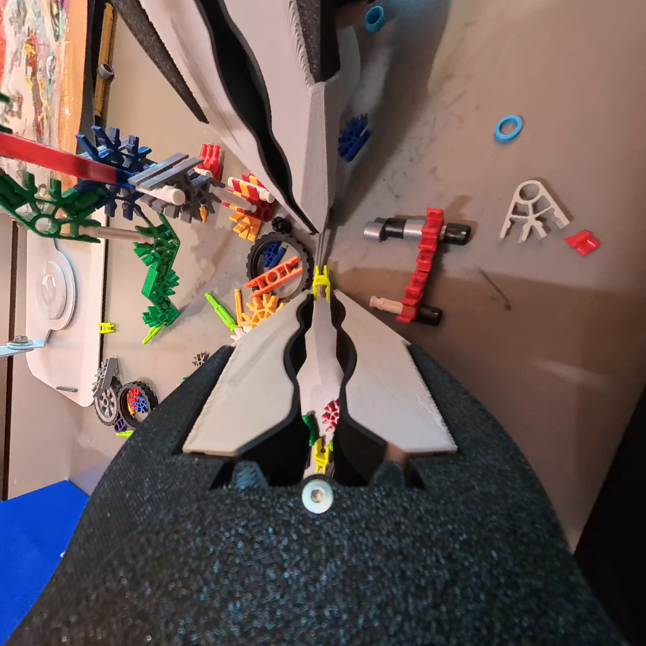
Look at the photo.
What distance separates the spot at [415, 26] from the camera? Looks like 13.0 centimetres.
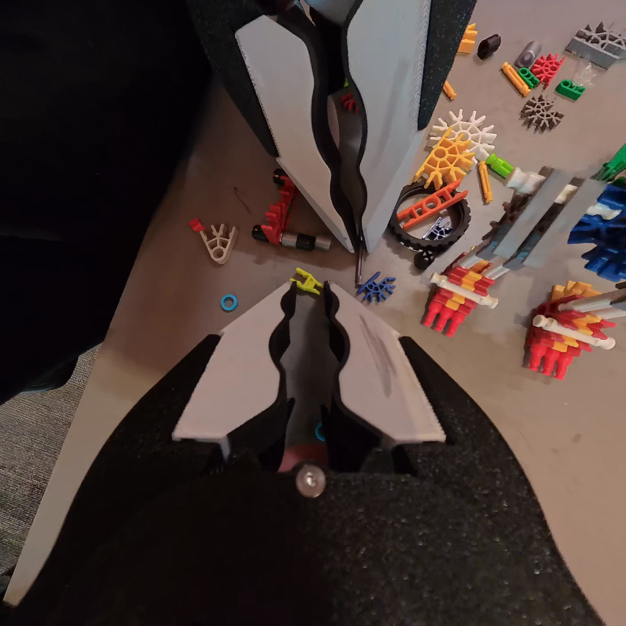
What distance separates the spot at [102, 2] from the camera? Looks like 11.2 centimetres.
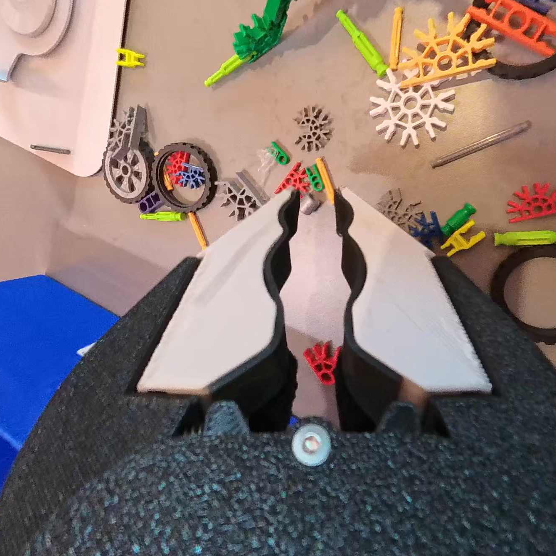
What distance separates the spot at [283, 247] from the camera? Looks like 10.1 centimetres.
